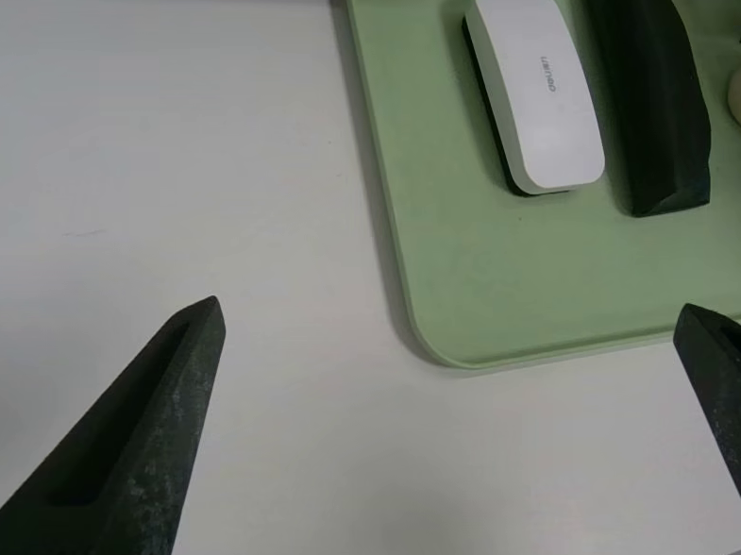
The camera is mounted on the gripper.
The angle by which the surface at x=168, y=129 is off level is 0 degrees.
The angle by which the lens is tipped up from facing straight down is 25 degrees.
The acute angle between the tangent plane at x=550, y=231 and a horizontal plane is 0 degrees.
